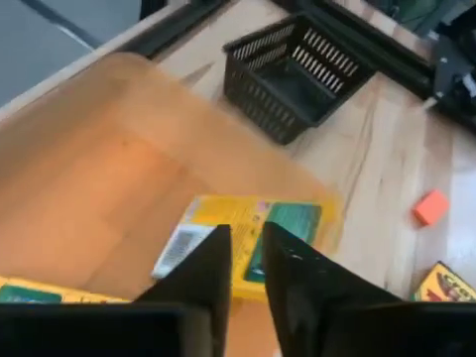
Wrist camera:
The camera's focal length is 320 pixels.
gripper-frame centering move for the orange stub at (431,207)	212 mm right / 84 mm down.
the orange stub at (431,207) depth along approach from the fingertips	209 mm.
